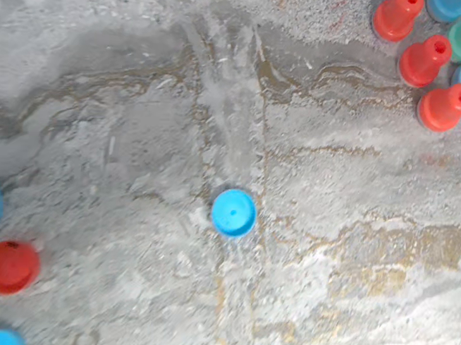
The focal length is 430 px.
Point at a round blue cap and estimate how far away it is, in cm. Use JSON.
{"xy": [234, 211], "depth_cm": 25.2}
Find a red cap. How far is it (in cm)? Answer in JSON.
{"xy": [11, 261], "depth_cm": 22.7}
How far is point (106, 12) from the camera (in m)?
0.257
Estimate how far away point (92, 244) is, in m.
0.239
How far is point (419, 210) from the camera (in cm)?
27.1
